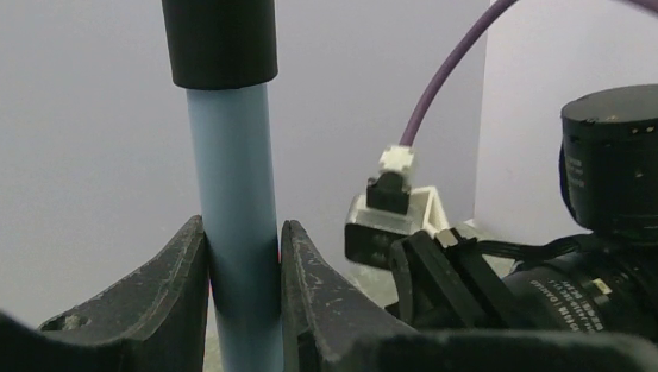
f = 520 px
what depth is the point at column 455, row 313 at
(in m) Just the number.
0.215
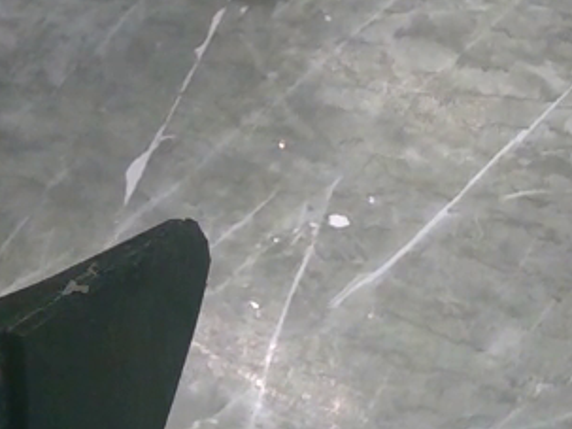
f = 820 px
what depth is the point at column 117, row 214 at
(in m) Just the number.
0.355
